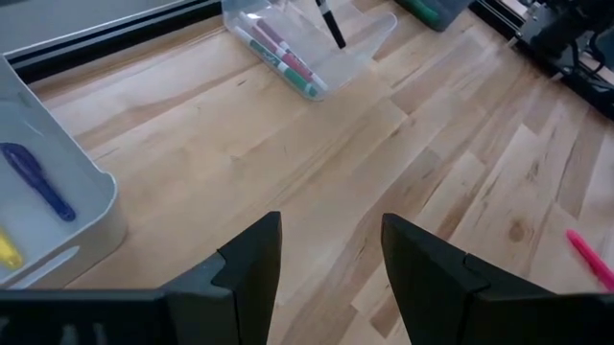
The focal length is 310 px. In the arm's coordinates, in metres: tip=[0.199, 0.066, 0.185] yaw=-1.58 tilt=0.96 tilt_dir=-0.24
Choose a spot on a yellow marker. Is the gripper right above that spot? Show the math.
Yellow marker: pixel (15, 260)
Going straight down, the gripper lands at: (251, 314)
Offset right in the image ≈ -0.177 m
Offset up in the image ≈ 0.027 m
Image right, in the arm's axes = (cos(yaw), sin(yaw)) = (cos(-1.58), sin(-1.58)) = (-0.009, -1.000)
Image up, in the arm's axes = (-sin(yaw), cos(yaw)) = (1.000, -0.009)
Move = offset right · image right + offset up · image up = -0.177 · (-0.009, -1.000) + 0.027 · (1.000, -0.009) = (0.029, 0.177) m
Target = tip + move = (0.199, 0.066) + (0.029, 0.177) = (0.228, 0.243) m
Distance to move = √(0.029² + 0.177²) = 0.179 m
Lined up (within 0.02 m)? 0.179 ≥ 0.02, so no
